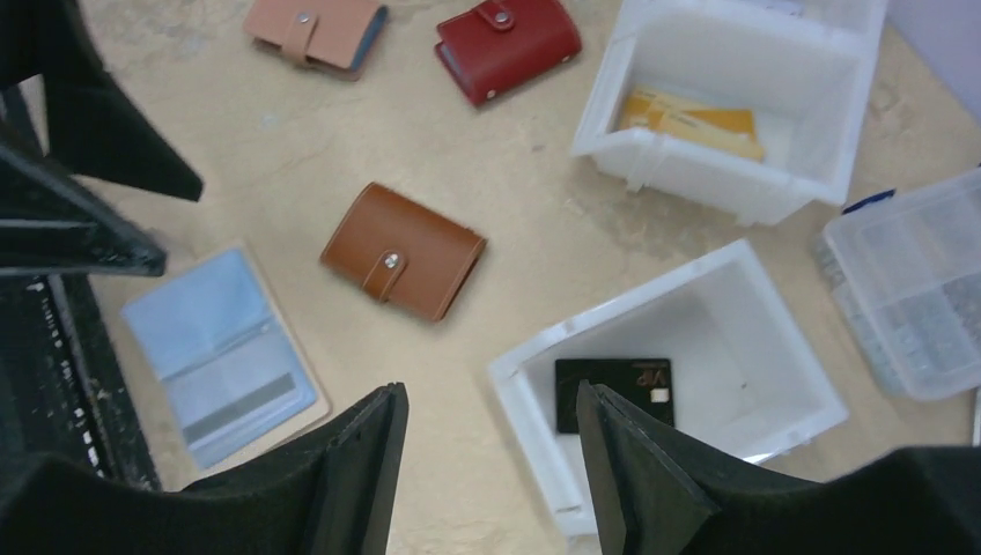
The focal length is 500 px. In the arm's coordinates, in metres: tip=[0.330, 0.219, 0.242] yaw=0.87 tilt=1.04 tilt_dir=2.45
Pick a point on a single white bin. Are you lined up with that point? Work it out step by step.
Single white bin: at (625, 310)
Spot straight below the gripper: (500, 387)
Error right in the image ≈ 0.075 m
Error up in the image ≈ 0.044 m
Image right, in the arm's axes = (cos(yaw), sin(yaw)) = (cos(0.87), sin(0.87)) = (0.645, 0.764)
Image up, in the arm's axes = (-sin(yaw), cos(yaw)) = (-0.764, 0.645)
Move = error right × image right + error up × image up = 0.075 × (0.645, 0.764) + 0.044 × (-0.764, 0.645) = (0.015, 0.086) m
New position = tip + move = (0.330, 0.219) + (0.015, 0.086) = (0.345, 0.305) m
Distance to move = √(0.015² + 0.086²) = 0.087 m
Lined up (within 0.02 m)? 0.087 ≥ 0.02, so no
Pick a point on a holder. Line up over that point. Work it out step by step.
Holder: at (220, 353)
Spot straight below the gripper: (500, 387)
Error right in the image ≈ -0.210 m
Error up in the image ≈ 0.026 m
Image right, in the arm's axes = (cos(yaw), sin(yaw)) = (cos(0.87), sin(0.87)) = (0.645, 0.764)
Image up, in the arm's axes = (-sin(yaw), cos(yaw)) = (-0.764, 0.645)
Move = error right × image right + error up × image up = -0.210 × (0.645, 0.764) + 0.026 × (-0.764, 0.645) = (-0.155, -0.144) m
New position = tip + move = (0.330, 0.219) + (-0.155, -0.144) = (0.175, 0.075) m
Distance to move = √((-0.155)² + (-0.144)²) = 0.212 m
Already lined up (within 0.02 m)? 0.212 ≥ 0.02, so no
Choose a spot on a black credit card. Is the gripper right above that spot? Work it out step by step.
Black credit card: at (639, 378)
Spot straight below the gripper: (500, 387)
Error right in the image ≈ 0.101 m
Error up in the image ≈ 0.006 m
Image right, in the arm's axes = (cos(yaw), sin(yaw)) = (cos(0.87), sin(0.87)) = (0.645, 0.764)
Image up, in the arm's axes = (-sin(yaw), cos(yaw)) = (-0.764, 0.645)
Move = error right × image right + error up × image up = 0.101 × (0.645, 0.764) + 0.006 × (-0.764, 0.645) = (0.061, 0.081) m
New position = tip + move = (0.330, 0.219) + (0.061, 0.081) = (0.391, 0.300) m
Distance to move = √(0.061² + 0.081²) = 0.101 m
Lined up (within 0.02 m)? 0.101 ≥ 0.02, so no
